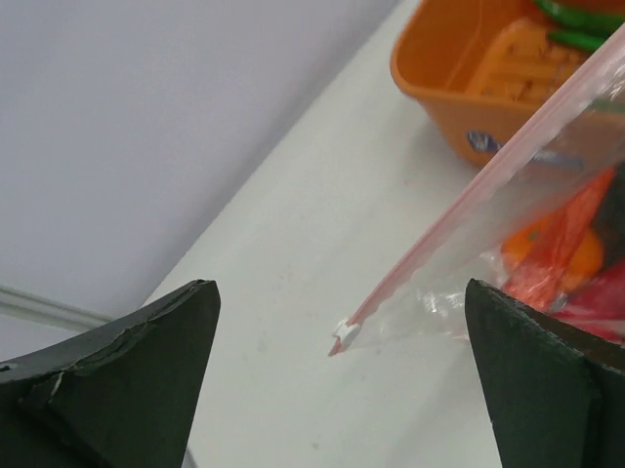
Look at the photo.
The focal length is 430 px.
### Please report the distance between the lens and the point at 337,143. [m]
0.707

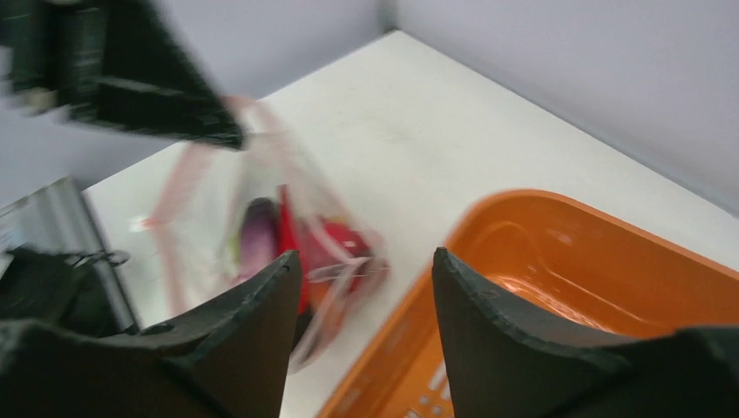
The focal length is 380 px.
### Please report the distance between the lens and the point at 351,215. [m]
0.548

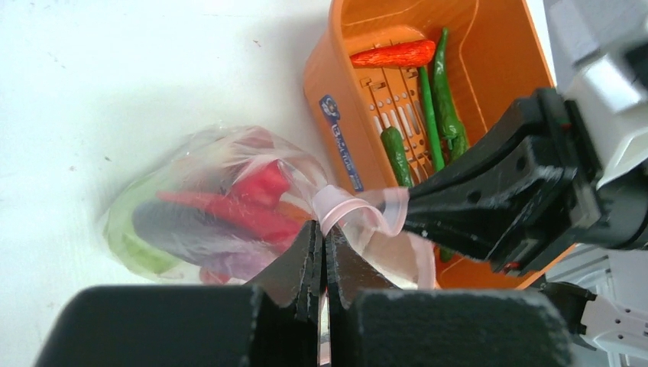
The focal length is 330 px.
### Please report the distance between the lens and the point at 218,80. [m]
0.423

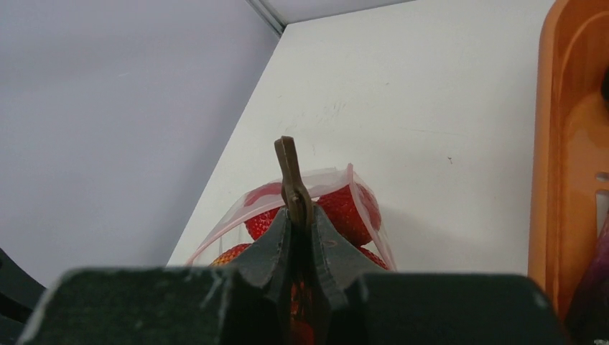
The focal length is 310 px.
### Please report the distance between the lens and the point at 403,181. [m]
0.411

